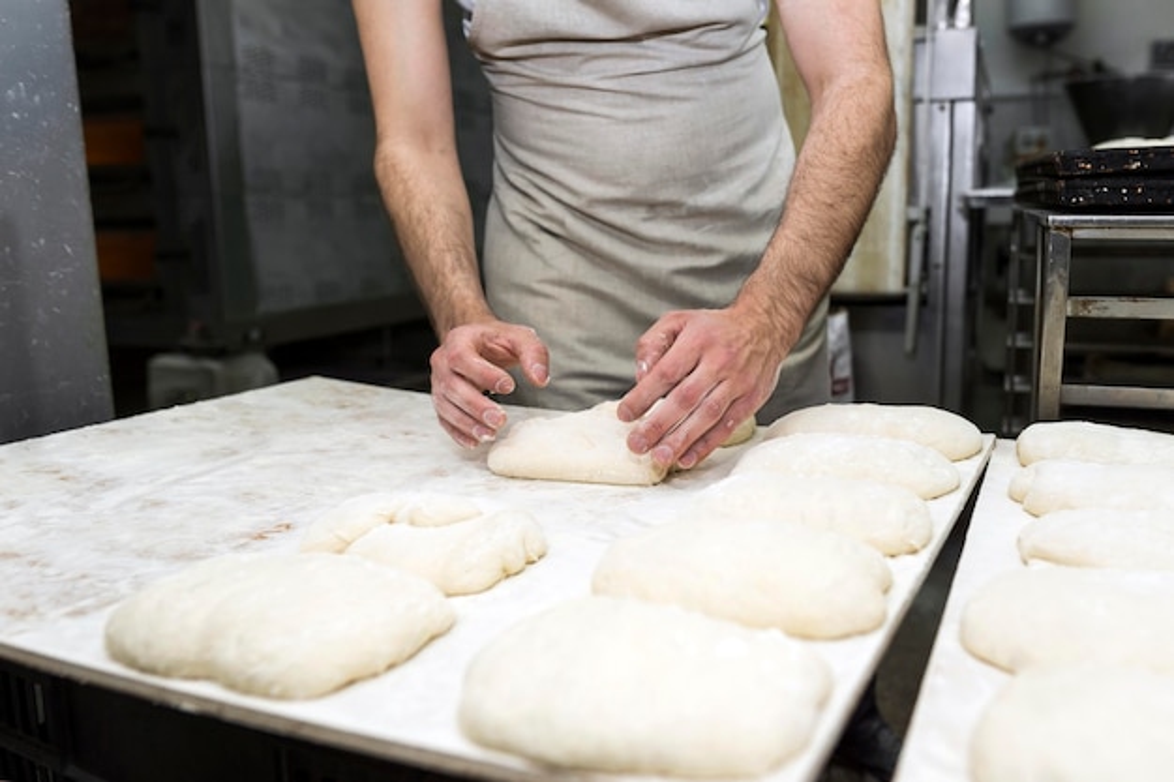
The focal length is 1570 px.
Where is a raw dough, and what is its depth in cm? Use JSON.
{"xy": [644, 691], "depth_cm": 108.8}
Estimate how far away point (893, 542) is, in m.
1.342
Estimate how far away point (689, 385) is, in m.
1.505
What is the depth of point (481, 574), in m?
1.297
